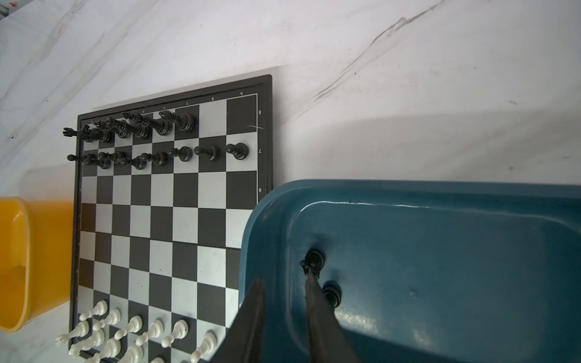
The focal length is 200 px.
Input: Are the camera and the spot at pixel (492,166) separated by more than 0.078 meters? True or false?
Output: True
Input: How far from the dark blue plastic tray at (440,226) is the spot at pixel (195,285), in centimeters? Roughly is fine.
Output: 23
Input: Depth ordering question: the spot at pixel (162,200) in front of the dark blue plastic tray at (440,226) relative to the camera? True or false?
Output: False
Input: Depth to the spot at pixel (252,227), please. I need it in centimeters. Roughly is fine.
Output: 14
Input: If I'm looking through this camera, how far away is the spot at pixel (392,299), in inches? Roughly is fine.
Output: 7
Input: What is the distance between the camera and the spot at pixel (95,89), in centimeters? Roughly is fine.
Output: 33
